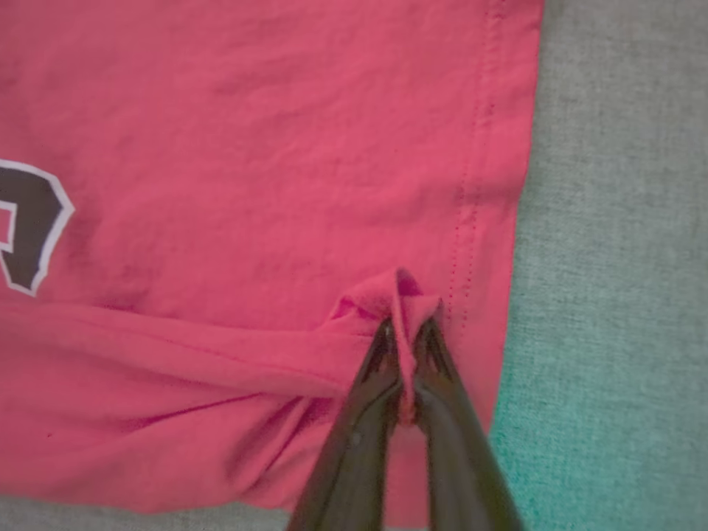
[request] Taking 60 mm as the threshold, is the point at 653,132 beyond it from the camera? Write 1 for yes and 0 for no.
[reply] 1
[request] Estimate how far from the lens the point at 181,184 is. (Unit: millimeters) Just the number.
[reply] 136
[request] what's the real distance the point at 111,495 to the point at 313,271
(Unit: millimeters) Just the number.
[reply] 94
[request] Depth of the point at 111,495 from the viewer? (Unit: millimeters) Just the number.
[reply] 120
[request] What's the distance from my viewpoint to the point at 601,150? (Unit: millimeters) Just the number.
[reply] 126
